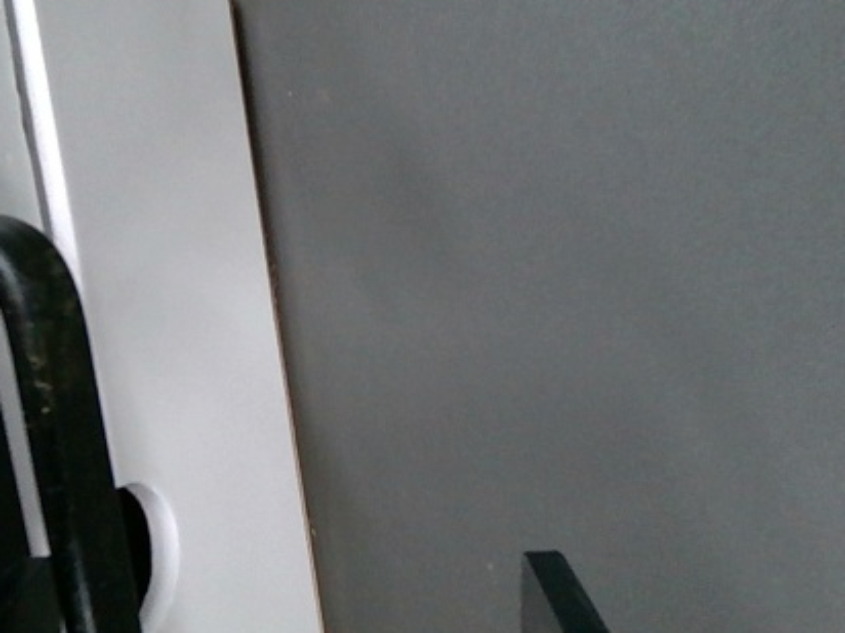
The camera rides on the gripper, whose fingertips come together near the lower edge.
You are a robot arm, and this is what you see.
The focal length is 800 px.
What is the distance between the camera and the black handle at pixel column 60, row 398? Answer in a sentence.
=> I'd estimate 13.0 cm.
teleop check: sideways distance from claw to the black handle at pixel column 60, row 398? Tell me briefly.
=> Should be 3.6 cm left.
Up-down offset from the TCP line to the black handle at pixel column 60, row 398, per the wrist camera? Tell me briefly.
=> About 5.0 cm up.
